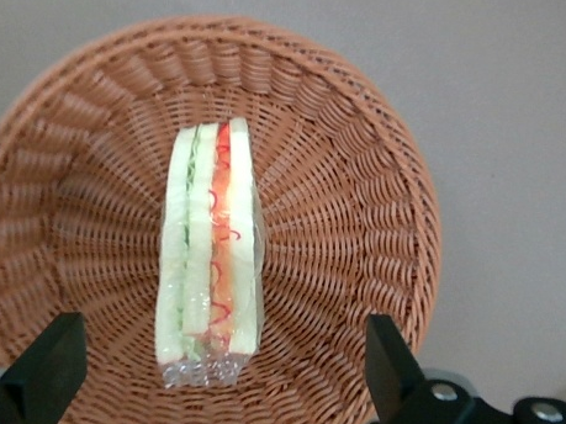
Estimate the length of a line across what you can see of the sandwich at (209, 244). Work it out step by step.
Actual size ~ 15.2 cm
Endpoints: (209, 123), (209, 385)
Size in pixels = 385 - 123 = 262 px
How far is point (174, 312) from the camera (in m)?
0.225
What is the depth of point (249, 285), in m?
0.236
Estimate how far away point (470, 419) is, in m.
0.097
